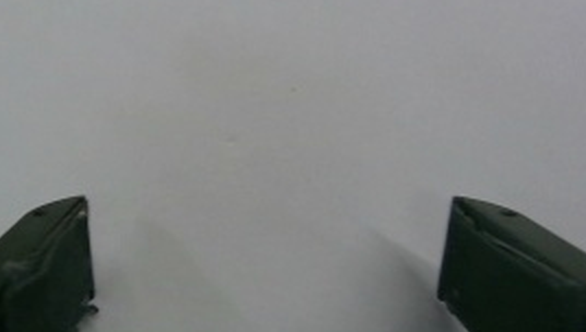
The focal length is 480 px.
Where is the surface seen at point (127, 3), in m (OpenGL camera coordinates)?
(-0.052, 0.051, -0.145)

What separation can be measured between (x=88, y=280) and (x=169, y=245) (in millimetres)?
20

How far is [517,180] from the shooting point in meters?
0.13

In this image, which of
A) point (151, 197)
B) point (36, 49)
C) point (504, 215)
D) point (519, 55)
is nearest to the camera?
point (504, 215)

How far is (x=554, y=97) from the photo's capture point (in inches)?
5.84

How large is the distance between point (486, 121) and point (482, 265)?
67 millimetres

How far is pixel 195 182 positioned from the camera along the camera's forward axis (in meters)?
0.11

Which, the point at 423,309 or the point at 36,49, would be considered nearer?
the point at 423,309

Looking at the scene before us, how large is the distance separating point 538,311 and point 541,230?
1.6cm

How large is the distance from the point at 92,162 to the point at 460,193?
92mm

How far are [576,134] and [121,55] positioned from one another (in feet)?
0.42

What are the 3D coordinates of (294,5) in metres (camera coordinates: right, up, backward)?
(0.000, 0.050, -0.154)

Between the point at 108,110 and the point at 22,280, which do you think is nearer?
the point at 22,280

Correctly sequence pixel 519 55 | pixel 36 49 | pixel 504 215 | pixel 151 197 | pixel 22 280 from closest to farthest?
pixel 22 280
pixel 504 215
pixel 151 197
pixel 36 49
pixel 519 55

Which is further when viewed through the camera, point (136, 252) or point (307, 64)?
point (307, 64)

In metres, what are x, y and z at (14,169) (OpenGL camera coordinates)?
(-0.068, -0.001, -0.108)

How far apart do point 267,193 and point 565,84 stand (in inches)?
3.82

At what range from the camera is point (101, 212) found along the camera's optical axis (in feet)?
0.35

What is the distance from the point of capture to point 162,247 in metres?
0.10

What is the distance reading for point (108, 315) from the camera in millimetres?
93

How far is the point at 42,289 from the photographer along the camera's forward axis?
0.208ft

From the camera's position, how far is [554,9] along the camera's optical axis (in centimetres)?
17.1

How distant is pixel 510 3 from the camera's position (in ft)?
0.56
